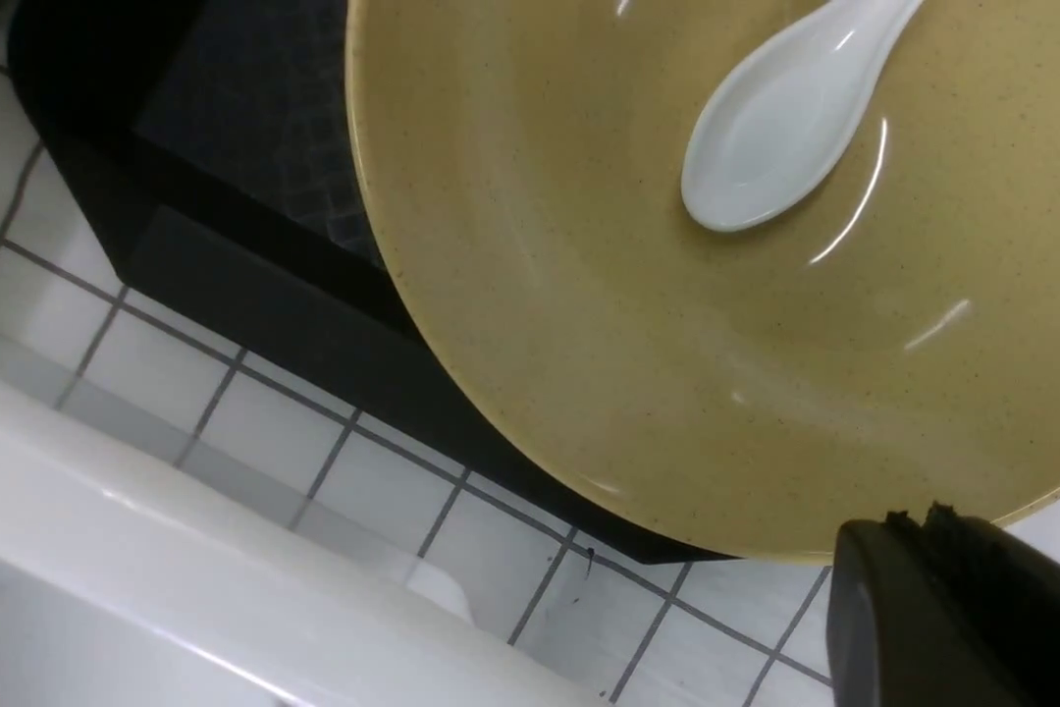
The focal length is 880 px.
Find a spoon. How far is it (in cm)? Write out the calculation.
Pixel: (770, 158)
Endpoints: (735, 66), (852, 137)
Size in pixels = √((852 - 735)² + (137 - 66)²) = 137 px
Physical size ≈ 3.9 cm
Depth = focal length · physical size / size in pixels = 880 · 3.9 / 137 = 25.1 cm
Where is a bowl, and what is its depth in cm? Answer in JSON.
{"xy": [632, 323], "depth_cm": 24.5}
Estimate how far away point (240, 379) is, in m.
0.263
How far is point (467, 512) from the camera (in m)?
0.267
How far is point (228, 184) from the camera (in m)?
0.263
